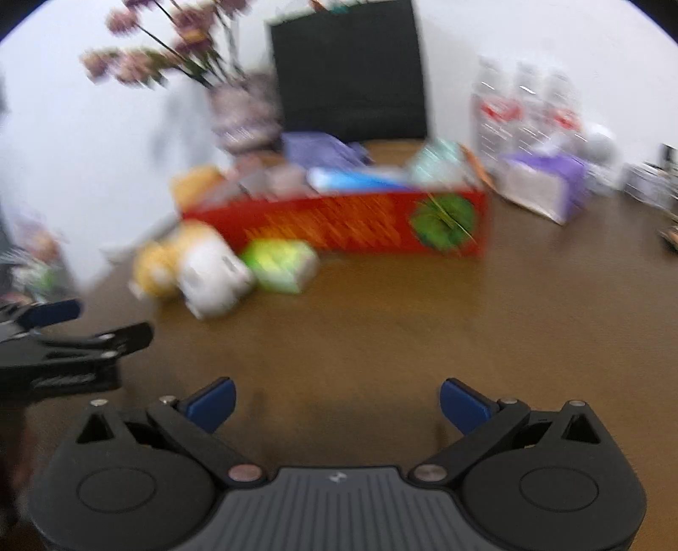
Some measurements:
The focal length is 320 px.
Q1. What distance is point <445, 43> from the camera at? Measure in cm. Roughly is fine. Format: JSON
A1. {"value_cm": 40}

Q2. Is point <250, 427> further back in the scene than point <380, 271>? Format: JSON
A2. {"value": false}

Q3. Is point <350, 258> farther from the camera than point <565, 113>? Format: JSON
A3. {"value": false}

